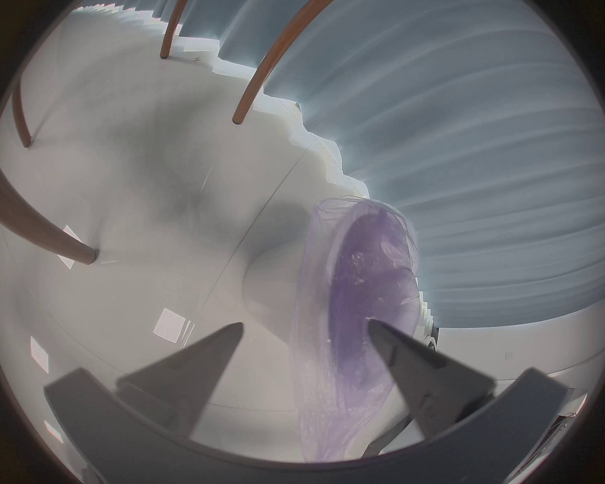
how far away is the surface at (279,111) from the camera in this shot About 44.5 cm from the camera.
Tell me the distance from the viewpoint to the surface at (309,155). Roughly 50.5 cm from the viewpoint.
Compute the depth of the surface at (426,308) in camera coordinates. Close to 122.3 cm.
